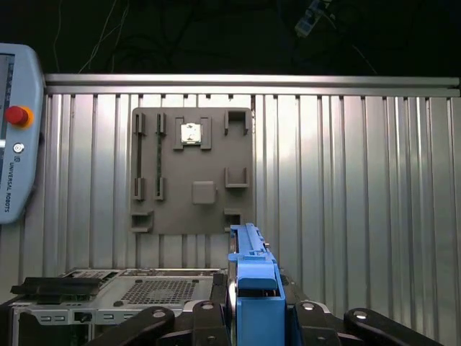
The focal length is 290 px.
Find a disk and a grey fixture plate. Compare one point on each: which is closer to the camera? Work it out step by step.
Disk: at (253, 289), depth: about 12.9 cm
Grey fixture plate: at (191, 169), depth: about 48.7 cm
Comparison: 12.9 < 48.7
Answer: disk
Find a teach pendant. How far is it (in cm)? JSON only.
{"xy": [14, 145], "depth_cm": 45.5}
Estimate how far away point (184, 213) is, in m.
0.484
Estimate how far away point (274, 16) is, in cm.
137.1
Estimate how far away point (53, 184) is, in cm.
49.0
